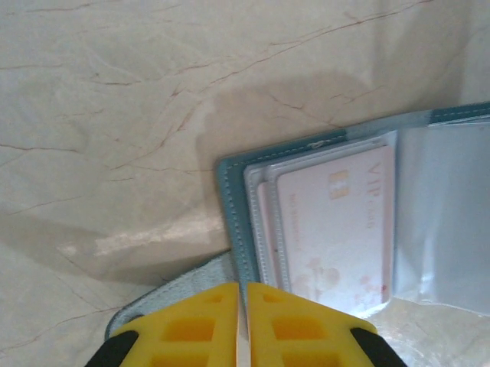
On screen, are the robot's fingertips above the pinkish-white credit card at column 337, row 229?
No.
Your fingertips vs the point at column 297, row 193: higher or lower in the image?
Lower.
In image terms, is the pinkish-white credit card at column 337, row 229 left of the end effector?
No.
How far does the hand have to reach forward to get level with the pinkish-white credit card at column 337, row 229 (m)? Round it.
0.04 m.
